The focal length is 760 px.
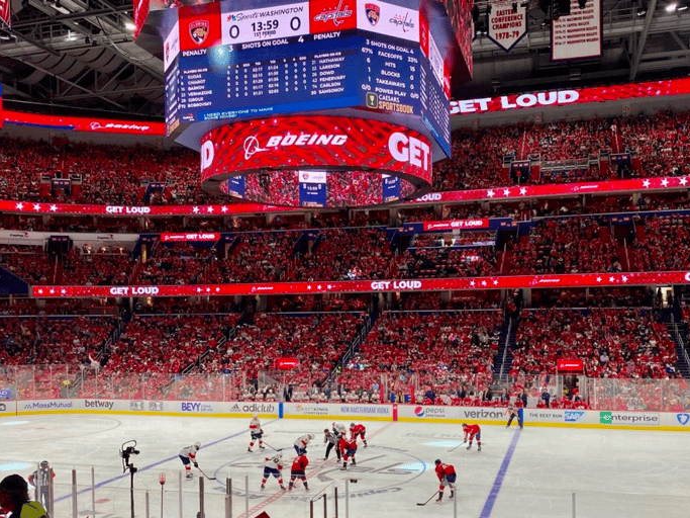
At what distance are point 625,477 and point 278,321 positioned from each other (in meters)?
26.2

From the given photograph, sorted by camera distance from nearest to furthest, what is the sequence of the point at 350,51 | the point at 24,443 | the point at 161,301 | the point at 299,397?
1. the point at 350,51
2. the point at 24,443
3. the point at 299,397
4. the point at 161,301

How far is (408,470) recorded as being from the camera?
2186 centimetres

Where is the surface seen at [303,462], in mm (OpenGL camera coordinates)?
(-1041, -5111, -19164)

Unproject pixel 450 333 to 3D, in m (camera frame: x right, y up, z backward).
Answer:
(5.42, -3.83, -39.42)

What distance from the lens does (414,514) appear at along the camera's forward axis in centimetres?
1705

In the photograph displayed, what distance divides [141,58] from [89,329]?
16358 mm

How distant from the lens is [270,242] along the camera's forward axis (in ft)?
158

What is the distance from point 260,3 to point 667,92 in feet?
107

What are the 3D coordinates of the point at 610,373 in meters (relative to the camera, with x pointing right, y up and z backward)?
(11.53, -4.98, -33.26)

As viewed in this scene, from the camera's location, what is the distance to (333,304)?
46.2 meters

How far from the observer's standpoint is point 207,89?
1740 cm

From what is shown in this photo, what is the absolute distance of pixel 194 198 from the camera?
48419mm

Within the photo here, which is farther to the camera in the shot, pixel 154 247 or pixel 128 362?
pixel 154 247

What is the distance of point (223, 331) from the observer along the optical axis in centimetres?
4407

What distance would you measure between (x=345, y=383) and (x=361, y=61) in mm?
19825

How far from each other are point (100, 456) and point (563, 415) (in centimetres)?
1766

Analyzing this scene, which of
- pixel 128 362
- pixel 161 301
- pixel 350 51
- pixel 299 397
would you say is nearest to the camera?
pixel 350 51

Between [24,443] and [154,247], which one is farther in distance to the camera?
[154,247]

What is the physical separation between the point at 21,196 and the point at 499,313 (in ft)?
95.6

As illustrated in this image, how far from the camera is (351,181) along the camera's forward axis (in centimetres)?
2217

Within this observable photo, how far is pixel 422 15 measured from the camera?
56.9 ft

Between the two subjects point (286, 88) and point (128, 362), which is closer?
point (286, 88)
